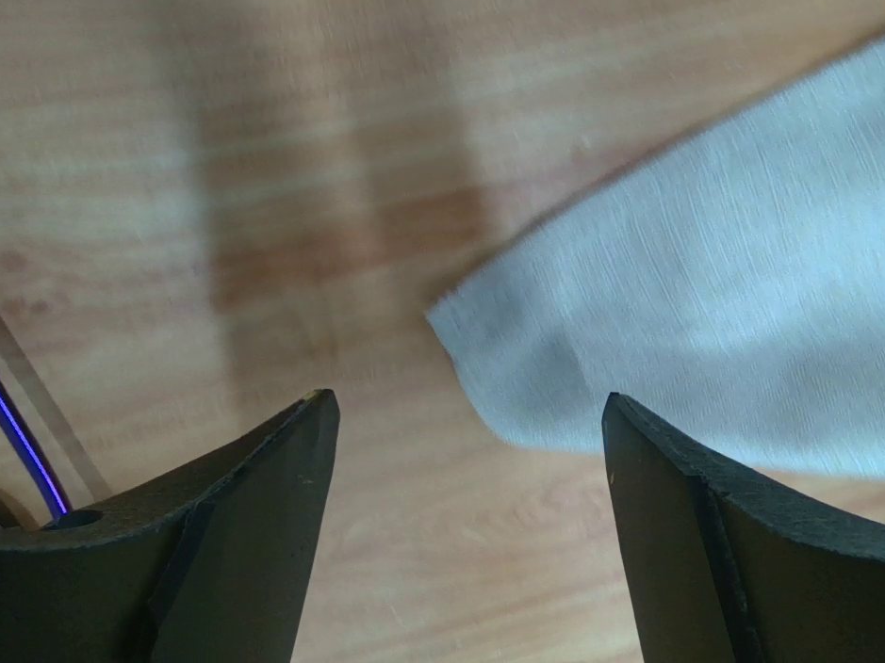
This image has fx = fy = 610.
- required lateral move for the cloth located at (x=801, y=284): Right.
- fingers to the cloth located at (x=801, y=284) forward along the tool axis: 4.3 centimetres.
